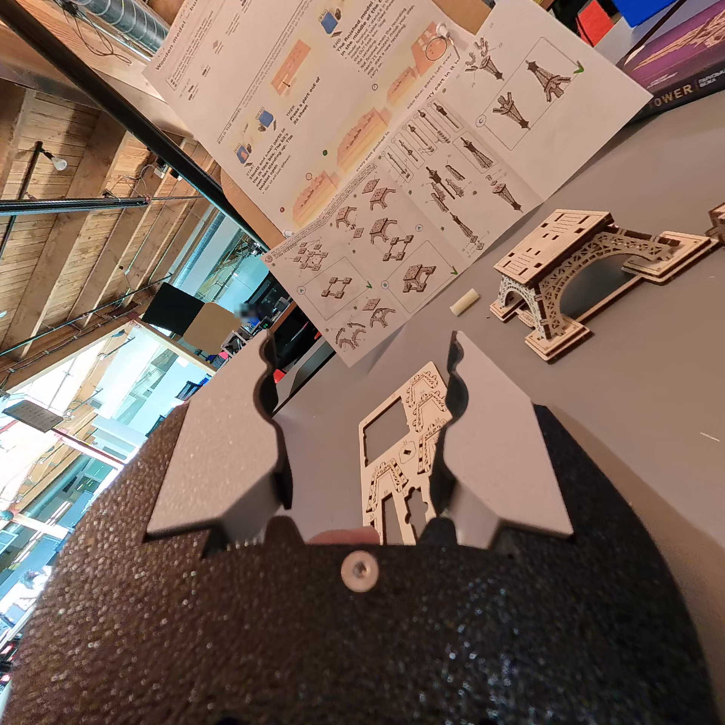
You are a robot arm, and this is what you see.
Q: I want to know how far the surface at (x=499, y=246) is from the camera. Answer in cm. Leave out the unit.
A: 29.5
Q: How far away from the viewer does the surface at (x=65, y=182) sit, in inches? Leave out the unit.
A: 143.6
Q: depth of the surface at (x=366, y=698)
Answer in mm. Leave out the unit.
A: 38
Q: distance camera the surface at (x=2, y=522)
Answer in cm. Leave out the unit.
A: 455.4
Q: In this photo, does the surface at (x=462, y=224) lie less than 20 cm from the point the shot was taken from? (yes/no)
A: no
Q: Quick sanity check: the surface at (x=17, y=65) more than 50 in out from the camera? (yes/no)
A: yes
